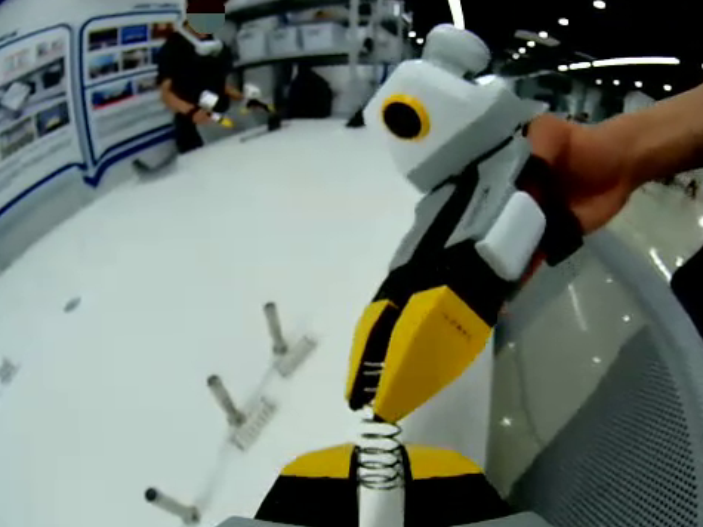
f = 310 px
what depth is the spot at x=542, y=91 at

about 5072 millimeters

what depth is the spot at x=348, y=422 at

about 235 millimeters

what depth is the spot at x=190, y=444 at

about 210 millimeters

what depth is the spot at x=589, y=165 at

about 136 millimeters

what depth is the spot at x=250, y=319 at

about 340 millimeters

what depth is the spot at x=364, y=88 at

about 2226 millimeters

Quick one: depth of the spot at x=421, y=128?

about 145 millimeters

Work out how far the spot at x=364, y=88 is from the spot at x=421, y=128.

about 2472 millimeters

